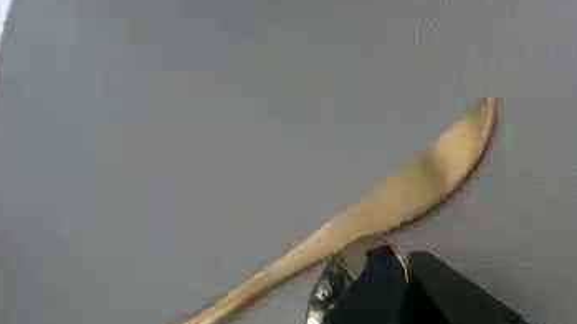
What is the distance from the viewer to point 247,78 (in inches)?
7.51

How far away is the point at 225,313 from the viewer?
18.0 cm

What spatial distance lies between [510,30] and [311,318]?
0.312 ft

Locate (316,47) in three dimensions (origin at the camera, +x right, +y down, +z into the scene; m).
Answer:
(0.009, -0.036, 0.171)

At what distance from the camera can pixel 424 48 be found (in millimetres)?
145

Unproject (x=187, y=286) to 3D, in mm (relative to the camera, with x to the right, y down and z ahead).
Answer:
(-35, 44, 195)

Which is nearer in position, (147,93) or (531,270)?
(531,270)

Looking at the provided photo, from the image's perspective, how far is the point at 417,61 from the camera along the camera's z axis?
146 mm

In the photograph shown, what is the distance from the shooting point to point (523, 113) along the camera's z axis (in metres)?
0.123

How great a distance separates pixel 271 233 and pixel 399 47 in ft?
0.227

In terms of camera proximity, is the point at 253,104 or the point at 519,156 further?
the point at 253,104

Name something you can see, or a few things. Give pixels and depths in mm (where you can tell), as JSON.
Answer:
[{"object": "spoon", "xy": [324, 291]}, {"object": "knife", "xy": [361, 219], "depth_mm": 149}]

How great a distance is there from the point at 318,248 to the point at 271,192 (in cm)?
2.7

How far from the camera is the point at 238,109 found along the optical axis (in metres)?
0.191

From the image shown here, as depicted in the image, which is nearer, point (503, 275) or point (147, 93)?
point (503, 275)

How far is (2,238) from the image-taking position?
0.301m

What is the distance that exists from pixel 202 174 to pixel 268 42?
0.173 ft

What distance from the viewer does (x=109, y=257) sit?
23.1 centimetres
